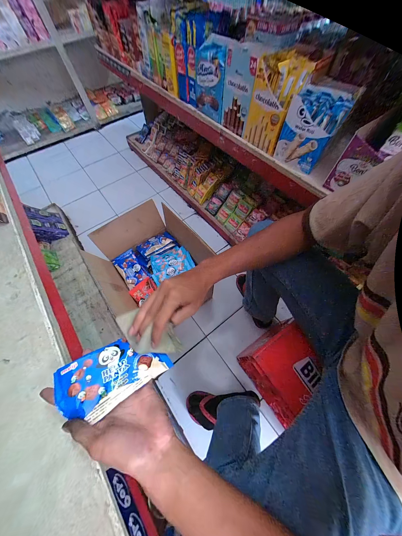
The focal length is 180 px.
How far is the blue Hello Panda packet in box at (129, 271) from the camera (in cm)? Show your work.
Opposite edges: (123, 252), (141, 281)
Physical size ≈ 13.5 cm
Apparent size = √((141 − 123)² + (281 − 252)²) = 34 px
Depth = focal length × physical size / apparent size = 180 × 13.5 / 34 = 71.5 cm
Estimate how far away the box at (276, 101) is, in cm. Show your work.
Opposite edges: (295, 49), (247, 142)
Physical size ≈ 27.6 cm
Apparent size = √((295 − 247)² + (142 − 49)²) = 105 px
Depth = focal length × physical size / apparent size = 180 × 27.6 / 105 = 47.3 cm
